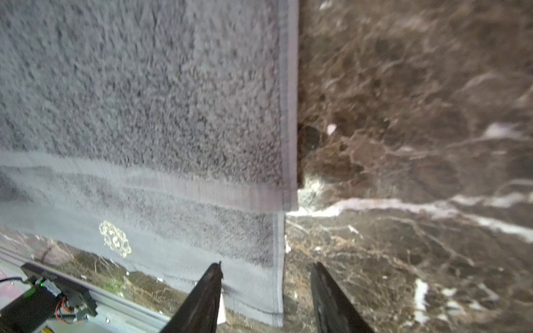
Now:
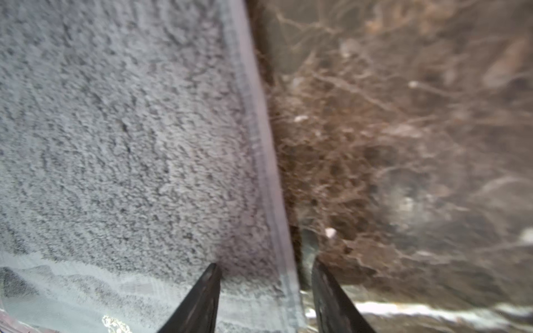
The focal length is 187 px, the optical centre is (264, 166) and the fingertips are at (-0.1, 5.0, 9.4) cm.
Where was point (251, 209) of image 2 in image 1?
[268, 90]
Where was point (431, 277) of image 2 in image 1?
[408, 172]
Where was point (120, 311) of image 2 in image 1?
[120, 213]
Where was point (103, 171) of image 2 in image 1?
[124, 47]
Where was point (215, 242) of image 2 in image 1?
[229, 126]
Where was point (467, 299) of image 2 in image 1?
[431, 192]
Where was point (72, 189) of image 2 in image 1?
[87, 70]
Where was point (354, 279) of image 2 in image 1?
[343, 176]
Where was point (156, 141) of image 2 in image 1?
[186, 11]
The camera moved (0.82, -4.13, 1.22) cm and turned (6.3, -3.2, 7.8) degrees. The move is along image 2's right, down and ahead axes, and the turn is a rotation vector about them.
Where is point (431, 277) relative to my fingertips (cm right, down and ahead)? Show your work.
In image 1: (408, 172)
Lens distortion: small
With the camera's turn undone = (408, 172) rotated by (-6.3, 3.2, -7.8) degrees = (427, 172)
Parallax in y = 172 − 277 = -105 px
Pixels from centre = 172 − 166 = 6 px
Depth = (focal length × move down − pixels from centre × move ahead) / parallax = (187 × (-4.13) − 6 × 1.22) / (-105) = (-772.31 − 7.32) / (-105) = -779.63 / (-105) = 7.4 cm
Right of the camera ≈ 6.7 cm
Down from the camera ≈ 4.1 cm
Offset = (right, down, depth) − fingertips = (6.7, 4.1, 7.4) − (-0.1, 5.0, 9.4) = (6.8, -0.9, -2.0) cm
Between the fingers? no
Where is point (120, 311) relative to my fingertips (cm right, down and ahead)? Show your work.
In image 1: (120, 213)
Lens distortion: small, but non-square pixels can throw off triangulation
Estimated depth ≈ 16.3 cm
Right of the camera ≈ -12.7 cm
Down from the camera ≈ 11.8 cm
Offset = (right, down, depth) − fingertips = (-12.7, 11.8, 16.3) − (-0.1, 5.0, 9.4) = (-12.6, 6.8, 6.9) cm
Between the fingers? no
